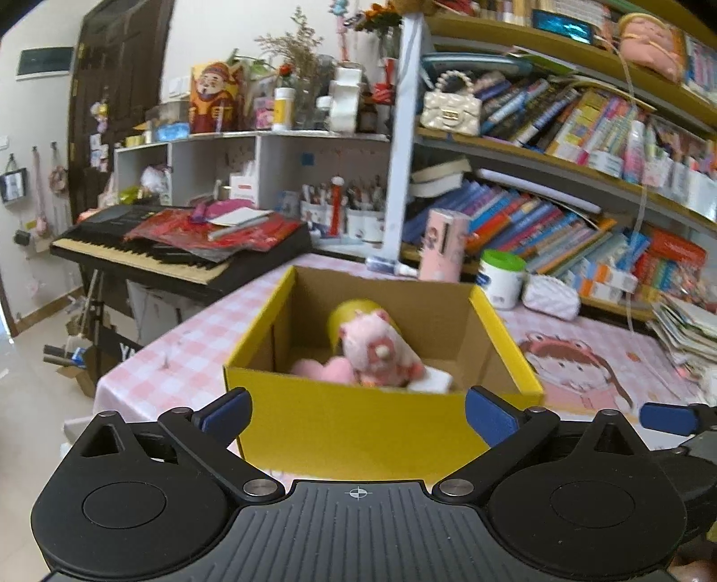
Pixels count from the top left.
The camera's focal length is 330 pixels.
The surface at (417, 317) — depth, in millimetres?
437 mm.

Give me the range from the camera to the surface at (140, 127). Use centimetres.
100.8 cm.

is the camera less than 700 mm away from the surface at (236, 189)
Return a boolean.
False

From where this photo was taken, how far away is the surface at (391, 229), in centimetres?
75.2 cm.

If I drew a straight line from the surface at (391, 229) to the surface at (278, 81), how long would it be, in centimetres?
66.3 cm.

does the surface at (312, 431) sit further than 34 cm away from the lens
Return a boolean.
False

